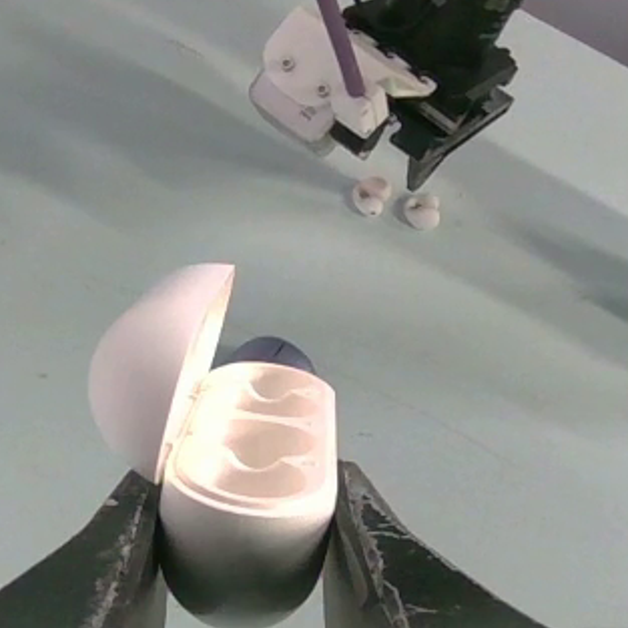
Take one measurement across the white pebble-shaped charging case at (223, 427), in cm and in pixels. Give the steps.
Real size: about 5.1 cm
Edge pixels: (159, 283), (301, 602)
Size in the image = sqrt((301 - 159)^2 + (602 - 283)^2) = 349 px
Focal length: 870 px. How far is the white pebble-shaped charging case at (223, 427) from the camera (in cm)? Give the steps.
Depth = focal length * real size / size in the image = 870 * 5.1 / 349 = 12.7 cm
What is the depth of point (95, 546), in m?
0.102
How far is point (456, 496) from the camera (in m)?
0.460
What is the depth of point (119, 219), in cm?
48.7
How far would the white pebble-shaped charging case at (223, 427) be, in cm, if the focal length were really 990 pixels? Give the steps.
Depth = focal length * real size / size in the image = 990 * 5.1 / 349 = 14.5 cm
